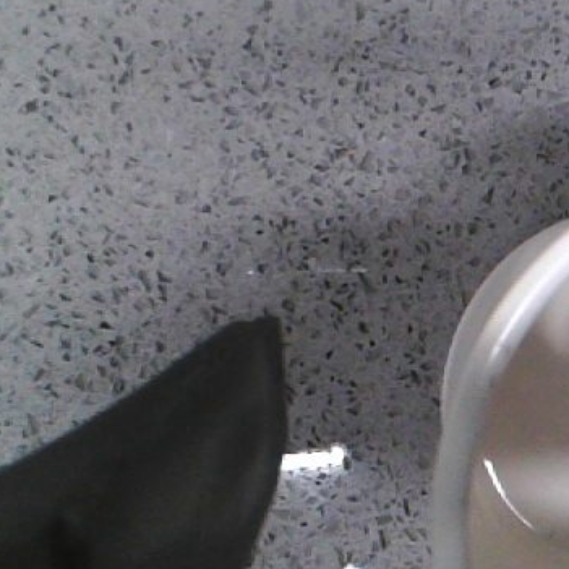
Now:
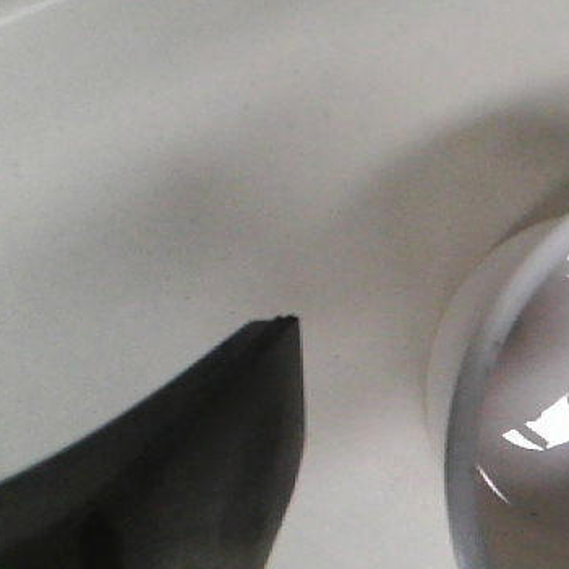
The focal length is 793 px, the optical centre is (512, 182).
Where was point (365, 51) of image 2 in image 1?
out of view
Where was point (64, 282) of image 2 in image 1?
out of view
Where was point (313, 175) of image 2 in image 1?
out of view
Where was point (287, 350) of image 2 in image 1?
on the gripper
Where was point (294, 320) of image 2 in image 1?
on the gripper
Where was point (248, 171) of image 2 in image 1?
out of view
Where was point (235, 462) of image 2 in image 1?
on the gripper
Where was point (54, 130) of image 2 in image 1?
out of view
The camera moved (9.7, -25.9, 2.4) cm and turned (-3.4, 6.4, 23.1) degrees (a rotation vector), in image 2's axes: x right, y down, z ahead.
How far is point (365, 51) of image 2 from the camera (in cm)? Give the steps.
Same point in image 1: out of view, so can't triangulate
Depth: about 19.9 cm
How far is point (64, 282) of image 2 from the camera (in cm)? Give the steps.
Same point in image 1: out of view, so can't triangulate
Depth: about 18.3 cm
